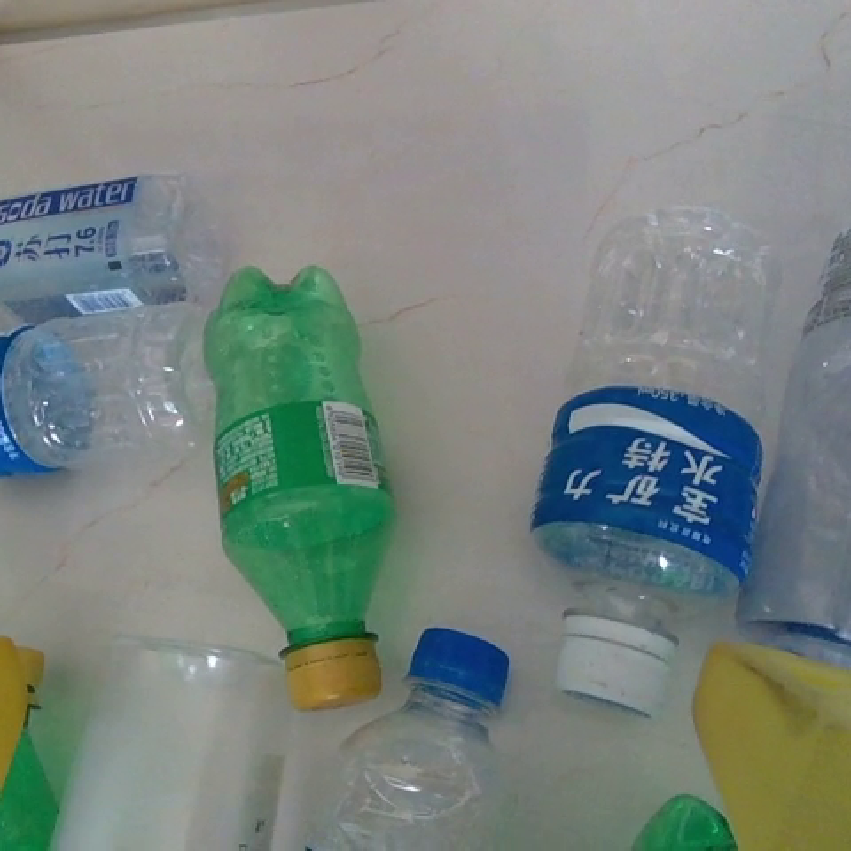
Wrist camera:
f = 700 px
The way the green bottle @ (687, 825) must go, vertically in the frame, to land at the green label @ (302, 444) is up.
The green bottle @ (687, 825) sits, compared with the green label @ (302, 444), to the right in the photo.
